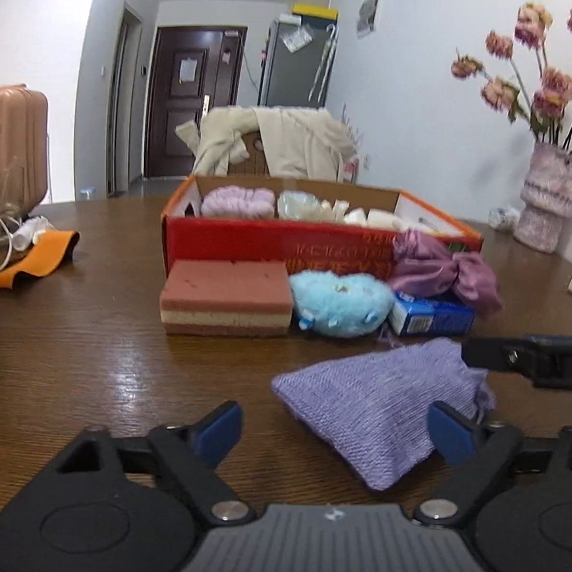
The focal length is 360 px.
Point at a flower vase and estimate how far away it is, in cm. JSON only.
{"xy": [551, 192], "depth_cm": 61.4}
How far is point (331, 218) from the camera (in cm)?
48.2
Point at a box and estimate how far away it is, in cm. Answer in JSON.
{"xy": [341, 248], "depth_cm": 31.9}
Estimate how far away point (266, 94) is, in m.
2.47
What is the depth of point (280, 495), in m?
0.16
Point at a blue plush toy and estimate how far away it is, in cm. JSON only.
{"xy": [346, 307], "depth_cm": 25.9}
